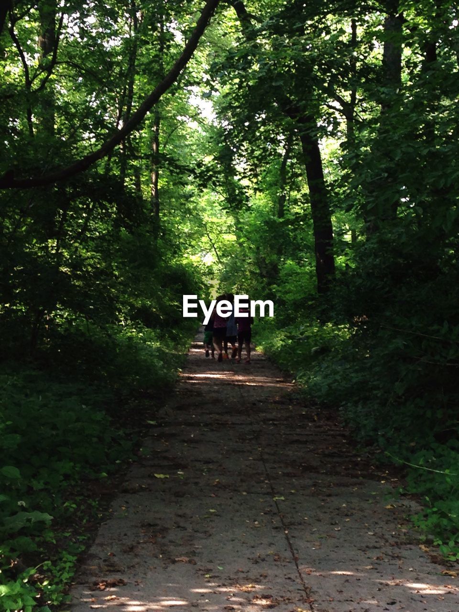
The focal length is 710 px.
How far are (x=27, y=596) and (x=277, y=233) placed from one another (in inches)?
920

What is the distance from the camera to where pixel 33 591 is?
13.6ft

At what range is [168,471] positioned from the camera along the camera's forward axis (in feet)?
24.7

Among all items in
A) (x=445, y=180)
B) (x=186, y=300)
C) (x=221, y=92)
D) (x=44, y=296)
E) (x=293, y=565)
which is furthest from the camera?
(x=186, y=300)

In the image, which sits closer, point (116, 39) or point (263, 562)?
point (263, 562)

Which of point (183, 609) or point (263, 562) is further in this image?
point (263, 562)

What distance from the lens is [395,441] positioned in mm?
8430

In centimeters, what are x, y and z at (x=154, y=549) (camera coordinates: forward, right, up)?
(508, -54, -175)

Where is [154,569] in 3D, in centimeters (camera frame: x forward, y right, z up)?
(468, -50, -175)

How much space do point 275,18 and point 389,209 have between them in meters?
8.30

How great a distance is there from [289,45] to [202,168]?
446 cm

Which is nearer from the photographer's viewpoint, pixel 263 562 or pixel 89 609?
pixel 89 609

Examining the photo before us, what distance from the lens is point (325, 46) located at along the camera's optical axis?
530 inches

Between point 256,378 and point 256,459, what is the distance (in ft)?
27.5

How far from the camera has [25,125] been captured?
11672mm

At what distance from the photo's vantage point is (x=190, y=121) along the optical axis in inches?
1321

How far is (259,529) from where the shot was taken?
5621mm

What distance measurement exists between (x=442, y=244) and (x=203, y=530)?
4.23 metres

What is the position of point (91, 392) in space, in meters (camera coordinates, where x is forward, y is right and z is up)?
(10.34, -2.03, -1.27)

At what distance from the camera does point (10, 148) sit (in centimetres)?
996

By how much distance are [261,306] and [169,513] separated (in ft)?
94.2

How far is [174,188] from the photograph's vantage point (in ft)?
113

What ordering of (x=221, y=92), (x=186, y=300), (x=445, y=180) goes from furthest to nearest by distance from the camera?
(x=186, y=300), (x=221, y=92), (x=445, y=180)
